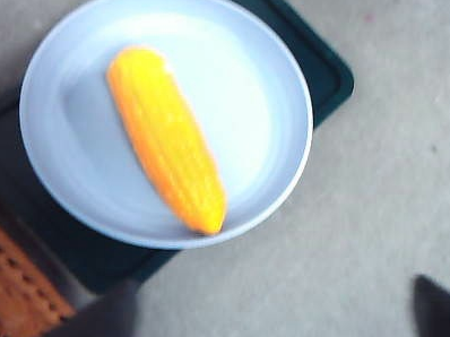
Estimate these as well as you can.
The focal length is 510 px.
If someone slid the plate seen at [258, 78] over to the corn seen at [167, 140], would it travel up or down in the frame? down
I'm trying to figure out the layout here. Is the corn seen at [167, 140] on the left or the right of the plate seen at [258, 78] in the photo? left
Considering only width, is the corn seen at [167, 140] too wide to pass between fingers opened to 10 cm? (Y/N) N
